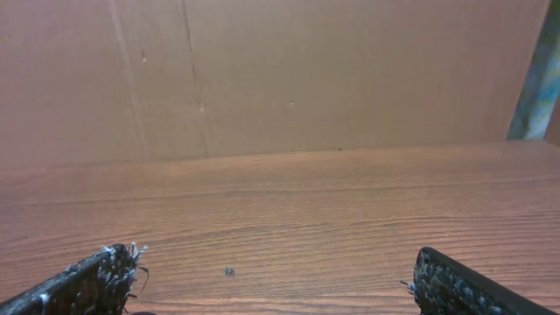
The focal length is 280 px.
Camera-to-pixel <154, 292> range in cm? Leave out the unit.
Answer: 31.3
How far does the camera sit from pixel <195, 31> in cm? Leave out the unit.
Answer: 54.7
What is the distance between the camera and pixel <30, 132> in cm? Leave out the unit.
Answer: 63.1
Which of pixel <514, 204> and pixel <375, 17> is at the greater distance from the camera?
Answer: pixel <375, 17>
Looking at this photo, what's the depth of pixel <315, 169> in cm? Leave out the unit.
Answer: 55.5
